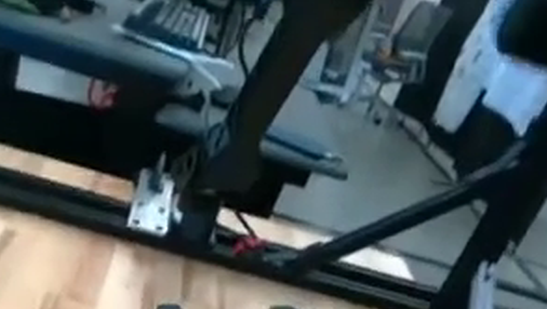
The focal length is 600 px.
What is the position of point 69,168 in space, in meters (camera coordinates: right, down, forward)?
(-0.310, 0.020, 0.888)

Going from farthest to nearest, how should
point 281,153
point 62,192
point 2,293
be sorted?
point 281,153 > point 62,192 > point 2,293

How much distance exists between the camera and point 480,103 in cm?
504.9

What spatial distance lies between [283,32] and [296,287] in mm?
351

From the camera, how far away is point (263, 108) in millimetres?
665

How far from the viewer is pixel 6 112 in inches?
64.44

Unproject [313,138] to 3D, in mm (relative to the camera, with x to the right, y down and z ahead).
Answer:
(74, -29, 1233)

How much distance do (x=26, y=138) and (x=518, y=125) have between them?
12.062 ft

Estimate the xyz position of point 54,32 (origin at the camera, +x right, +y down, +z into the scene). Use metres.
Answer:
(-0.378, -0.211, 1.022)

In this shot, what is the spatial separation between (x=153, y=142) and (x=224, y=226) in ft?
1.00

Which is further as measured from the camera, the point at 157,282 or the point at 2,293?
the point at 157,282

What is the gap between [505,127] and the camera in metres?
4.62

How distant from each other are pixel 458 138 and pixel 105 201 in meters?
4.83

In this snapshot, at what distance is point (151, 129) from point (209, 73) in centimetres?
16.9

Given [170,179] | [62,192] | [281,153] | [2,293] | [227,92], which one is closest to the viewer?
[2,293]

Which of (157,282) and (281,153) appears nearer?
(157,282)

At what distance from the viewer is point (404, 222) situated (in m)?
0.78

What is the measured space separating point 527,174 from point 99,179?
570 millimetres

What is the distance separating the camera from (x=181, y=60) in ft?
3.68

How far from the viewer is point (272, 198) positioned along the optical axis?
1.14 meters

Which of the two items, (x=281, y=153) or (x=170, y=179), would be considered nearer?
(x=170, y=179)

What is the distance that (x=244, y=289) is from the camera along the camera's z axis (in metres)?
0.75

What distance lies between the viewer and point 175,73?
107.3 centimetres
